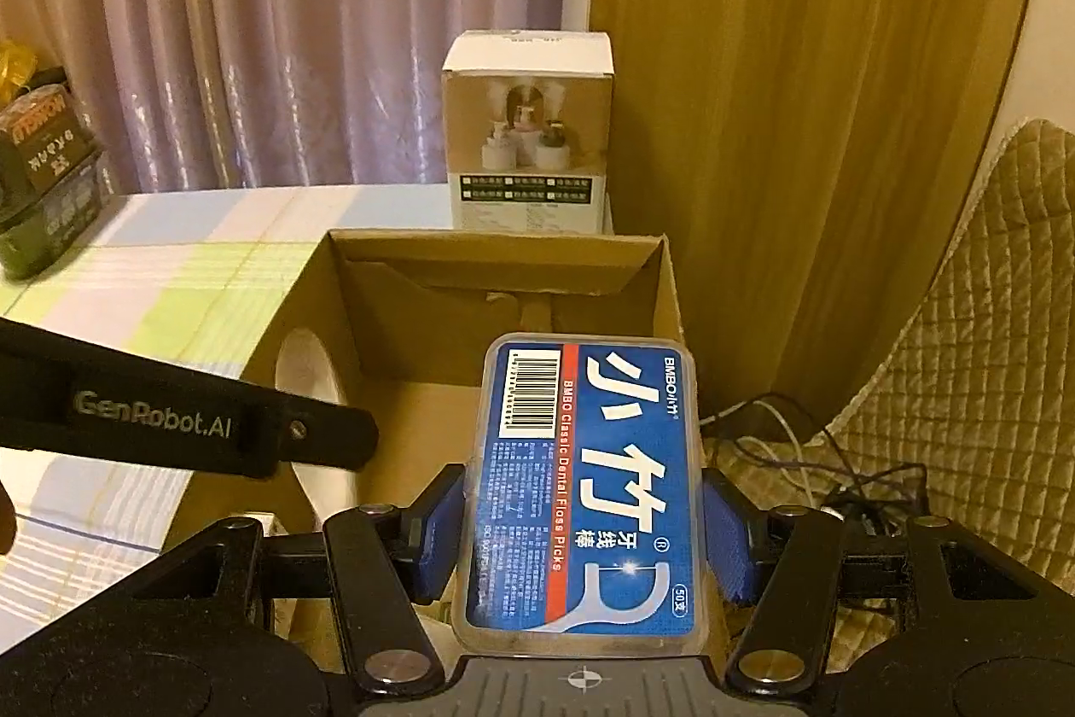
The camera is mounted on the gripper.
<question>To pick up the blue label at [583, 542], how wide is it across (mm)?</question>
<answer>41mm</answer>
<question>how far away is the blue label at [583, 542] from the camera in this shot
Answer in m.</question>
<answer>0.112m</answer>
